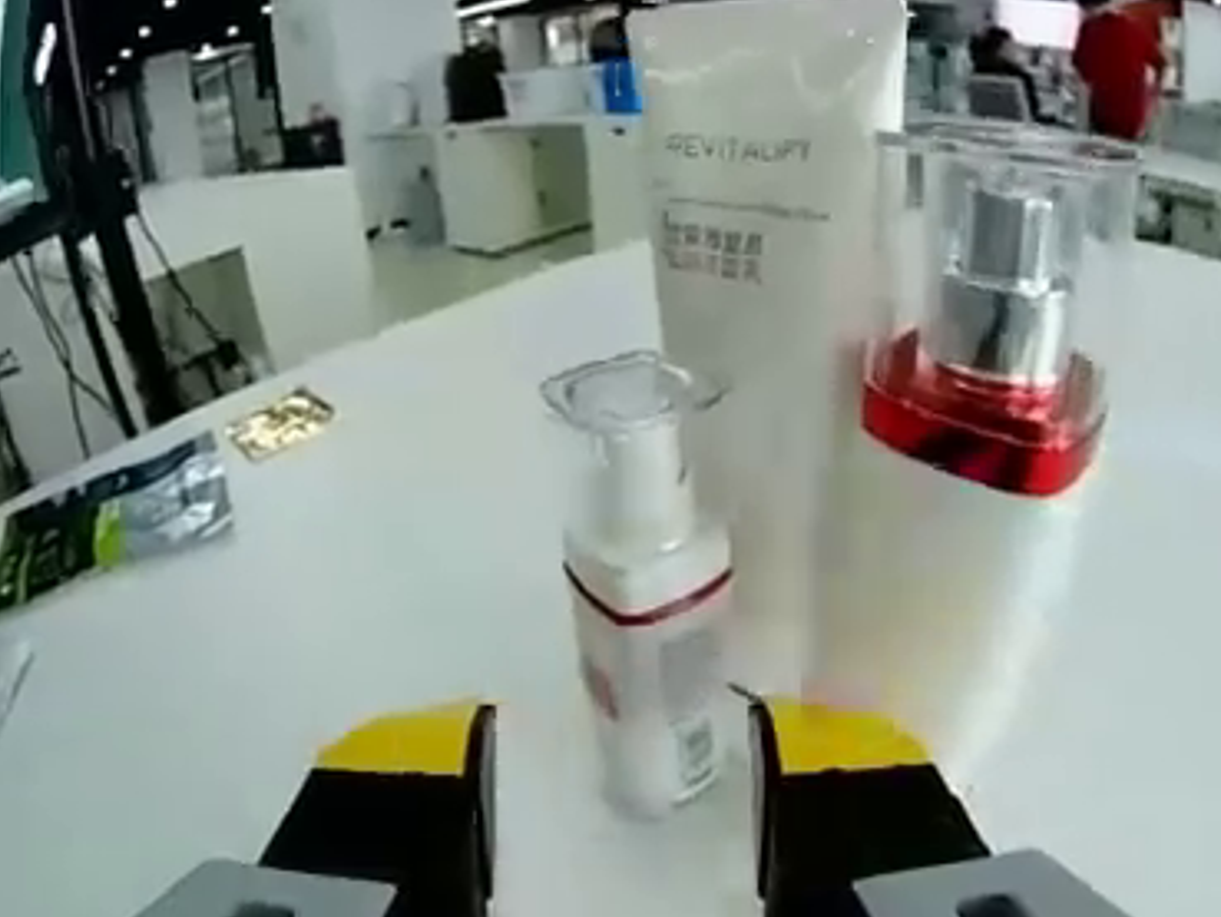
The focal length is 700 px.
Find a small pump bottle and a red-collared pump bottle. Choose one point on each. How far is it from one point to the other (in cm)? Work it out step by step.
Small pump bottle: at (646, 610), depth ≈ 12.5 cm
Red-collared pump bottle: at (987, 448), depth ≈ 9.0 cm
Offset across the image ≈ 5.7 cm
Depth offset = 12.5 - 9.0 = 3.5 cm
Total distance = sqrt(offset across the image^2 + depth offset^2) = sqrt(5.7^2 + 3.5^2) = 6.7 cm
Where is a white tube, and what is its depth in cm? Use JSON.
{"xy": [769, 283], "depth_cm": 12.0}
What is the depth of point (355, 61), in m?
3.790
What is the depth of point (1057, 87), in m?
3.440
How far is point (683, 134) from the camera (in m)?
0.123
